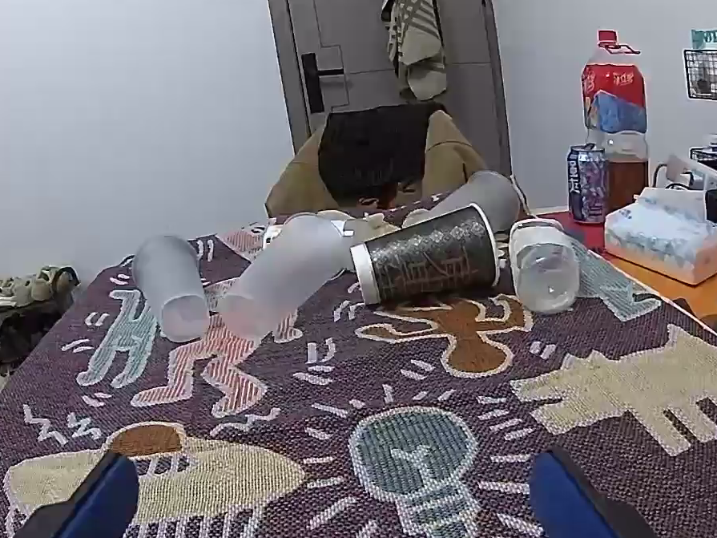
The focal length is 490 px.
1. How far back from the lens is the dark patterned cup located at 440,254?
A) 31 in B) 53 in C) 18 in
C
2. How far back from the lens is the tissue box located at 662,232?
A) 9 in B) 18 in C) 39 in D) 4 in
B
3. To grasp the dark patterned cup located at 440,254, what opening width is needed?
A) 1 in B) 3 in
B
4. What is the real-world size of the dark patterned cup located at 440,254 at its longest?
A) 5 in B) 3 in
A
